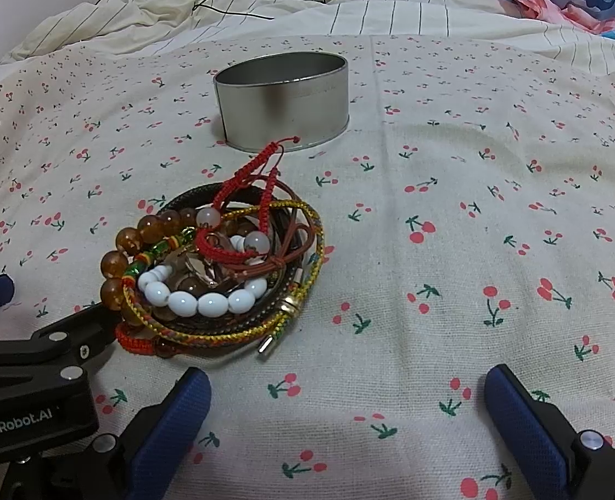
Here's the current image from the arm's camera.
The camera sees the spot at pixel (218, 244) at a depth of 128 millimetres.
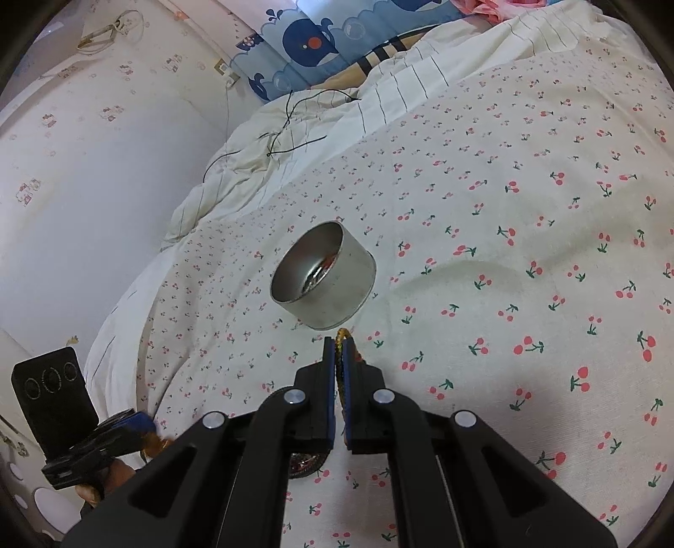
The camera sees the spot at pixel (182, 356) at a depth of 439 millimetres.
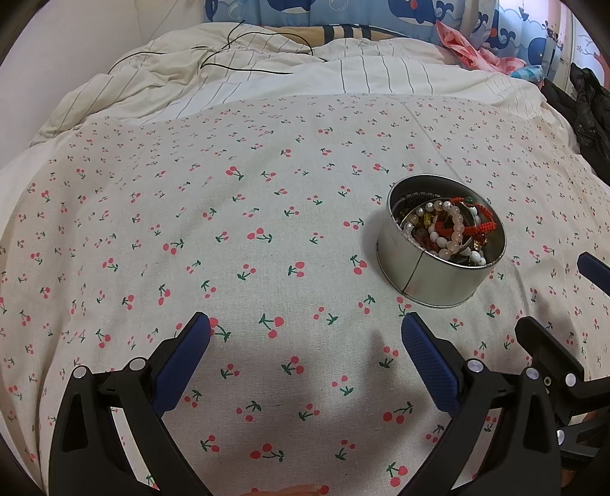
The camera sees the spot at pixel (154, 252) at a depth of 181 millimetres.
